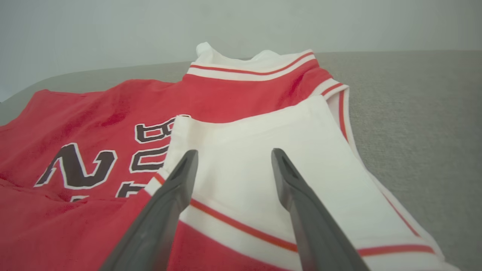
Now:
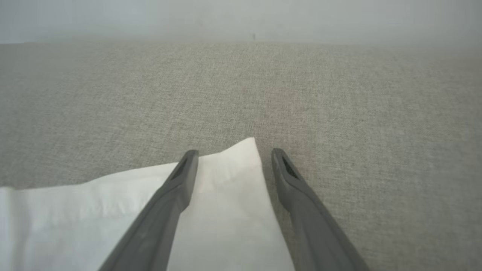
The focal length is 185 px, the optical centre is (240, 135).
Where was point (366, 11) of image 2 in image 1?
[362, 25]
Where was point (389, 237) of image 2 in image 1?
[390, 80]
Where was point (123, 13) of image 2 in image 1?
[213, 47]
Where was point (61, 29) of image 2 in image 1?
[167, 62]
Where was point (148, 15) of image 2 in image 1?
[228, 47]
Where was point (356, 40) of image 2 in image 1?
[360, 45]
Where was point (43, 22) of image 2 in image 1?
[157, 58]
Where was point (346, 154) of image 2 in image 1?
[361, 62]
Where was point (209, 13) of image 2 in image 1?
[267, 41]
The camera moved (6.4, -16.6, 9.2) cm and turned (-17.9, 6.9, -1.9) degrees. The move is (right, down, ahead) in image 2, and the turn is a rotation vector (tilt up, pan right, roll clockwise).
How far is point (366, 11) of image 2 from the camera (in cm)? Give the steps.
Match in image 1: (362, 25)
Lens distortion: too large to triangulate
Depth ≈ 20.0 cm
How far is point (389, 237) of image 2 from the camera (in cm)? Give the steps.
Match in image 1: (390, 80)
Lens distortion: too large to triangulate
Depth ≈ 9.2 cm
